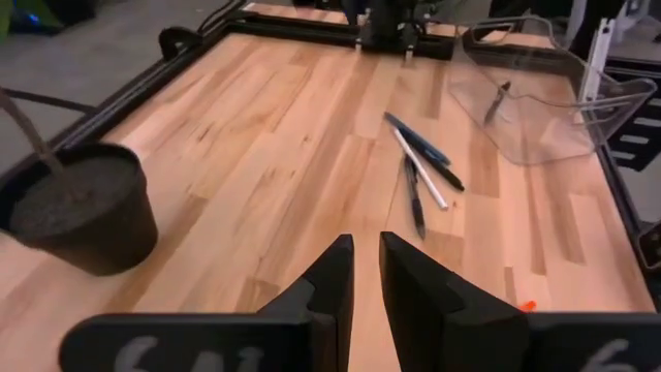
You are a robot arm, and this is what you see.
With the camera turning leftward, would whatever is at the centre of the current view leave the shot earlier or later than the whitish slim pen located at (437, 196)?
=> later
Taking x to grow rightward, would the offset dx = x_object - x_centre for the whitish slim pen located at (437, 196) be positive or negative?
=> positive
